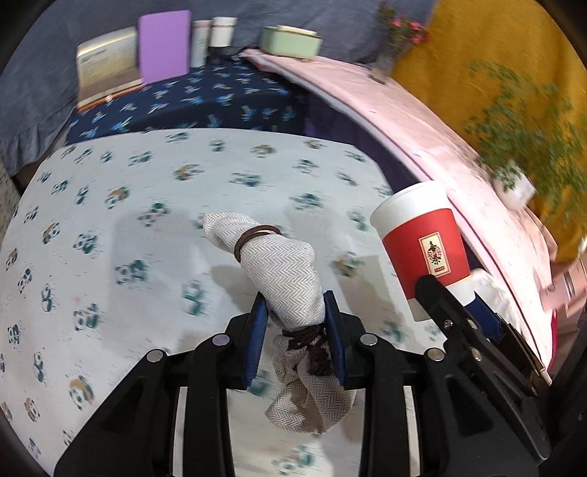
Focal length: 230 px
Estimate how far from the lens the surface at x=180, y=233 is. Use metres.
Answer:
0.22
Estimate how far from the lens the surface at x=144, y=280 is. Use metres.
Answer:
0.18
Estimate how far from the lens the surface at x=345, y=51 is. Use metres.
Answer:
0.81
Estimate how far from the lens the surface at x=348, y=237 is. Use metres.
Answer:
0.27
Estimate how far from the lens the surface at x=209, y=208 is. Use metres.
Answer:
0.24
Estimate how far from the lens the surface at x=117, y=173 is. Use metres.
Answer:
0.23
